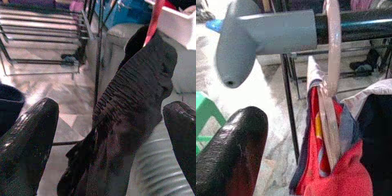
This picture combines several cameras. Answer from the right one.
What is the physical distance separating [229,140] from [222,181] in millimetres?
14

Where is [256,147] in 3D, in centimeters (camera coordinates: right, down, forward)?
(-1.3, 1.7, 8.2)

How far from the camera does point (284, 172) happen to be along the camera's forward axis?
1.012 meters

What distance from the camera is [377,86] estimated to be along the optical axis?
346mm

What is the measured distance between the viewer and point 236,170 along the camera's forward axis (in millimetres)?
67

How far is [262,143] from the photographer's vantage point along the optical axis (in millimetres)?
92

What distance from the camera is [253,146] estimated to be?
0.080 m

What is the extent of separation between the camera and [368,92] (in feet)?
1.140

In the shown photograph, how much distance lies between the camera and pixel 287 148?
1.115 meters

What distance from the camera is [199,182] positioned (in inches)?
2.33

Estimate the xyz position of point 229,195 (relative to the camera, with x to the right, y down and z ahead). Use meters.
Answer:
(-0.017, 0.026, 0.064)

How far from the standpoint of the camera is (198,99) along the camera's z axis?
0.799 meters

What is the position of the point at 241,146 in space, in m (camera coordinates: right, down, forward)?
(-0.016, 0.015, 0.071)
